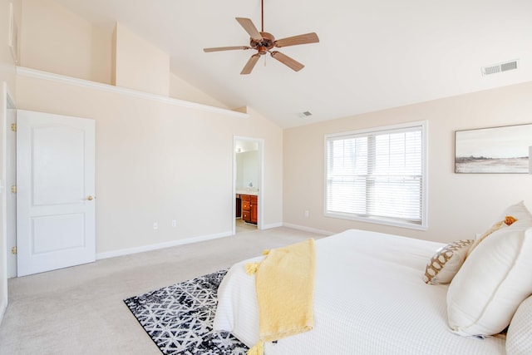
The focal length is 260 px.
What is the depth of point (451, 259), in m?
1.625
